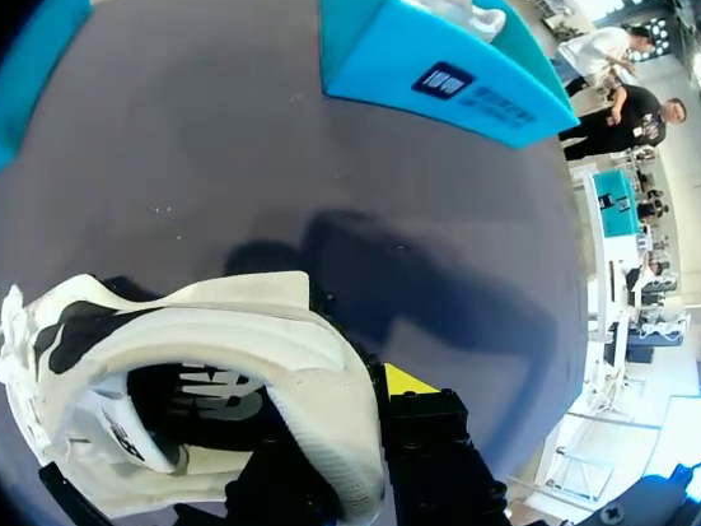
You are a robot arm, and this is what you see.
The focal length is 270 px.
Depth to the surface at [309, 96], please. Approx. 24.1 centimetres.
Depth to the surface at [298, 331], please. Approx. 8.2 centimetres.
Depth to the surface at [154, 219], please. Approx. 17.9 centimetres.
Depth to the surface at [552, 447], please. Approx. 162.5 centimetres.
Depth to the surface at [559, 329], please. Approx. 40.7 centimetres.
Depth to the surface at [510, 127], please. Approx. 31.2 centimetres.
